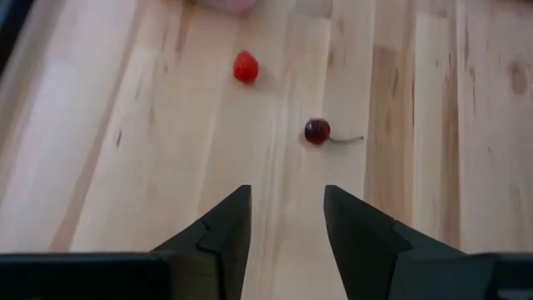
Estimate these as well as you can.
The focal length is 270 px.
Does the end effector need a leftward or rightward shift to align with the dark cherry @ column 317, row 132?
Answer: Right.
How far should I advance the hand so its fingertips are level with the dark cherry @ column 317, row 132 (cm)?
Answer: 11.7 cm.
